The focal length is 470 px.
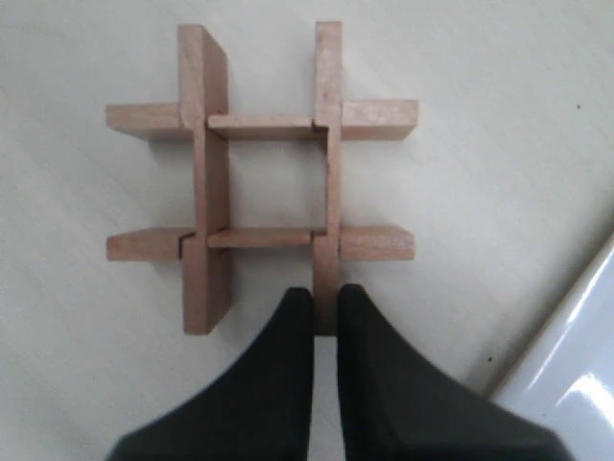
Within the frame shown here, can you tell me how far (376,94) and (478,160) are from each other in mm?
34

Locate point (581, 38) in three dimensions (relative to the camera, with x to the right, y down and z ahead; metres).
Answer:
(0.076, -0.048, 0.132)

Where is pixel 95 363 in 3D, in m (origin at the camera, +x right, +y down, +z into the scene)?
(-0.063, 0.045, 0.143)

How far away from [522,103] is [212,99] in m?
0.086

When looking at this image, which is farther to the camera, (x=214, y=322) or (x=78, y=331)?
(x=78, y=331)

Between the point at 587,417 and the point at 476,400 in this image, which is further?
the point at 587,417

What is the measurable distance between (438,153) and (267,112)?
0.166 ft

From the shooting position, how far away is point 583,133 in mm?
133

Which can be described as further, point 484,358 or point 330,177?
point 484,358

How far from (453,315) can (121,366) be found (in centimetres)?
9.9

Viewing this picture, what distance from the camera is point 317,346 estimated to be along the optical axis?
140 mm

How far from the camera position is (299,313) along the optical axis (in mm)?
100

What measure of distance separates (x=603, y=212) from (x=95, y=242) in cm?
14.6

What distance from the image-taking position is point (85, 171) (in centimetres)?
14.1

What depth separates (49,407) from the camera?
144 millimetres

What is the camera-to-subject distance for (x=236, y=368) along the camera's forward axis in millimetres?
79

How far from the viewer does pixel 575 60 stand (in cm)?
13.3

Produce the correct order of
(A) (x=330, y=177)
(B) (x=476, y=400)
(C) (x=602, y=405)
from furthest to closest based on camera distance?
1. (C) (x=602, y=405)
2. (A) (x=330, y=177)
3. (B) (x=476, y=400)

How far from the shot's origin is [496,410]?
0.063m

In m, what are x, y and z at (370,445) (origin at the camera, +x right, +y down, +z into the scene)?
(0.008, 0.028, 0.057)

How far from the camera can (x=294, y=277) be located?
0.139m

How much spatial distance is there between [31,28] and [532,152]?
14.9 cm

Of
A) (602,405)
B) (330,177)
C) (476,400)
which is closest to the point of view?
(476,400)
